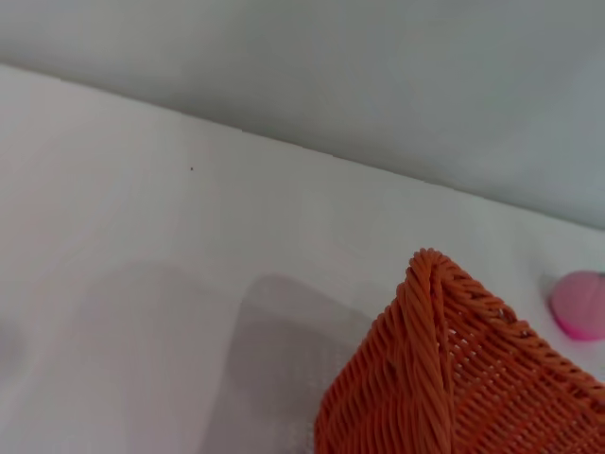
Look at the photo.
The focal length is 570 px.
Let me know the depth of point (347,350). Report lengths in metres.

0.349 m.

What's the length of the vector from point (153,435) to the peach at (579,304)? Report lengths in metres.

0.339 m.

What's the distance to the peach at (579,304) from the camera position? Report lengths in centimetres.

45.0 cm.

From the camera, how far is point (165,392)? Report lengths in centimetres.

28.4 cm.

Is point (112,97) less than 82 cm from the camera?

Yes.

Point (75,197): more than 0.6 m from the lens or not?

No.

